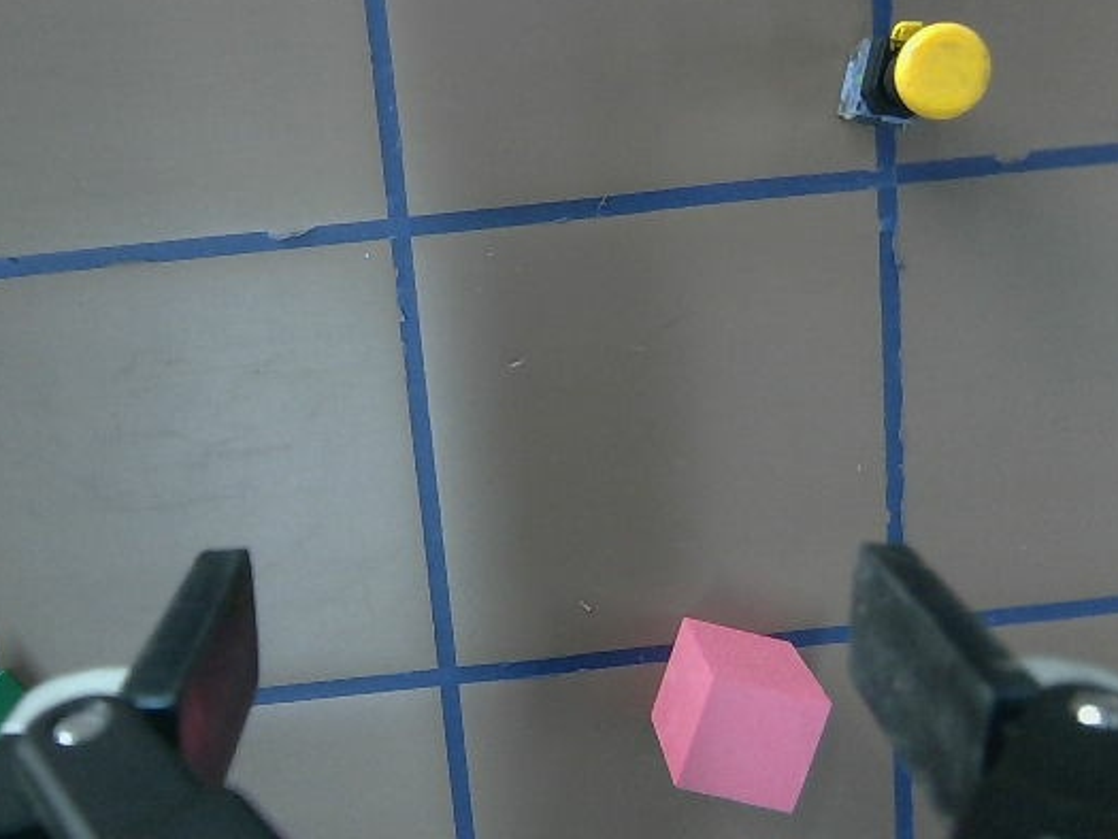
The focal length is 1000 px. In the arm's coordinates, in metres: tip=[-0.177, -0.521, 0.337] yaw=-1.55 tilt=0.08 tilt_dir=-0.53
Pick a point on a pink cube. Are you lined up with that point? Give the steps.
Pink cube: at (742, 710)
Spot straight below the gripper: (493, 308)
Error right in the image ≈ 0.110 m
Error up in the image ≈ -0.180 m
Image right, in the arm's axes = (cos(yaw), sin(yaw)) = (cos(-1.55), sin(-1.55)) = (0.021, -1.000)
Image up, in the arm's axes = (-sin(yaw), cos(yaw)) = (1.000, 0.021)
Move = error right · image right + error up · image up = 0.110 · (0.021, -1.000) + (-0.180) · (1.000, 0.021) = (-0.178, -0.114) m
Goal = tip + move = (-0.177, -0.521) + (-0.178, -0.114) = (-0.355, -0.635) m
Length of the move = √((-0.178)² + (-0.114)²) = 0.211 m
Lined up (within 0.02 m)? 0.211 ≥ 0.02, so no
